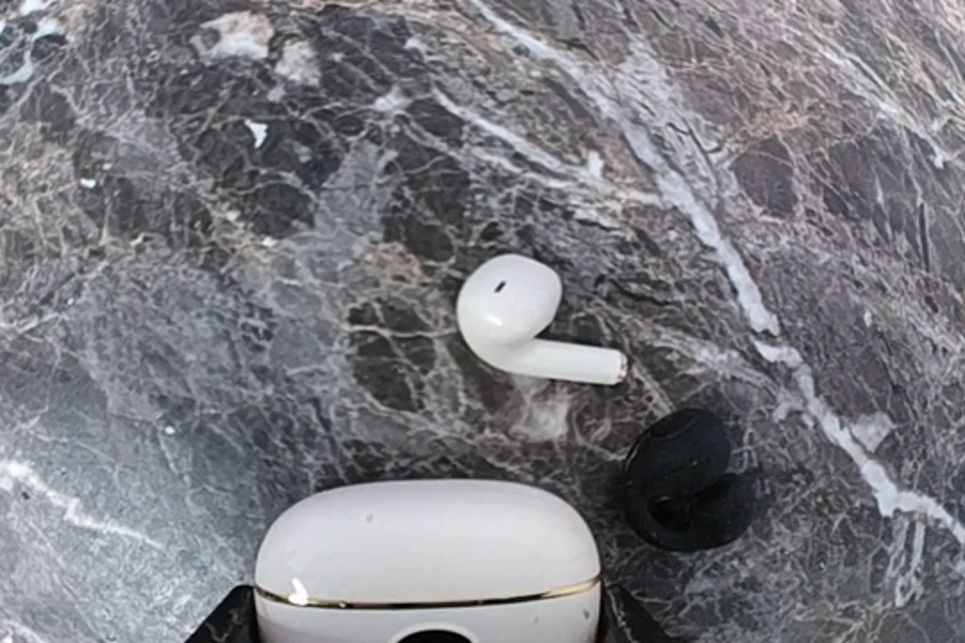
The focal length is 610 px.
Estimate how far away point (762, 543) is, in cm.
10.3
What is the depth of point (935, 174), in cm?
11.4
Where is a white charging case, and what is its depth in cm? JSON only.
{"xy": [427, 592], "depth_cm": 7.7}
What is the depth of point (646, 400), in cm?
10.5
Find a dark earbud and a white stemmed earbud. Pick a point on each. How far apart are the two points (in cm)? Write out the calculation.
Dark earbud: pixel (683, 477), depth ≈ 9.2 cm
White stemmed earbud: pixel (522, 317), depth ≈ 9.3 cm
Offset in the image plane ≈ 3.8 cm
Depth offset = 9.3 − 9.2 = 0.1 cm
Distance = √(offset in the image plane² + depth offset²) = √(3.8² + 0.1²) = 3.8 cm
